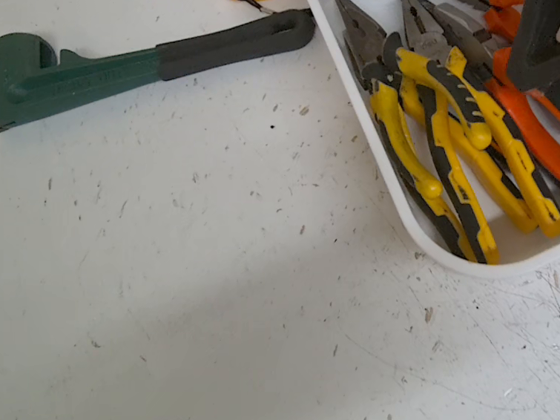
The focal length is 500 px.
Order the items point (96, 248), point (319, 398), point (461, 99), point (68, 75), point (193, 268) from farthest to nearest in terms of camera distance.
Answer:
point (68, 75), point (96, 248), point (193, 268), point (319, 398), point (461, 99)

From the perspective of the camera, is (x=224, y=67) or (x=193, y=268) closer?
(x=193, y=268)

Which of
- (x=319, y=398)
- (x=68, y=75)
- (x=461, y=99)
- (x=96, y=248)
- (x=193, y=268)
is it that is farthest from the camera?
(x=68, y=75)

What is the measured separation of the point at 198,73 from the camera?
0.374 metres

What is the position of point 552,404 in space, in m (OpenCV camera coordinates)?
(0.142, 0.098, 0.241)

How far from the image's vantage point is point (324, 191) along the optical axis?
0.318m

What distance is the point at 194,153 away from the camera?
35.6cm

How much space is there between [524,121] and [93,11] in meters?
0.329

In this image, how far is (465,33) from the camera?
0.291m

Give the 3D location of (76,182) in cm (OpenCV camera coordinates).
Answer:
(-12.3, -1.9, 37.6)

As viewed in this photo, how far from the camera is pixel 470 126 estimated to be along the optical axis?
9.86 inches

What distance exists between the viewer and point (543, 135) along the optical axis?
25.6cm

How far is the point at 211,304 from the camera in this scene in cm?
32.0

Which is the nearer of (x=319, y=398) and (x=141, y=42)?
(x=319, y=398)

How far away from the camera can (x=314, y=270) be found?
12.01 inches

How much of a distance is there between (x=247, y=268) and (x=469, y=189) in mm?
141

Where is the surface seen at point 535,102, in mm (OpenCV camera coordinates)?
(158, -63, 277)

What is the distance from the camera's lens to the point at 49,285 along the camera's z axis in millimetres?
359

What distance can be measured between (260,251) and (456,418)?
0.144m

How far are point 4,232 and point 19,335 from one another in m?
0.065

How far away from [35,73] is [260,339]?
0.227 meters

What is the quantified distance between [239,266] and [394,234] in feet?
0.311

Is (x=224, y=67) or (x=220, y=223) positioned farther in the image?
(x=224, y=67)
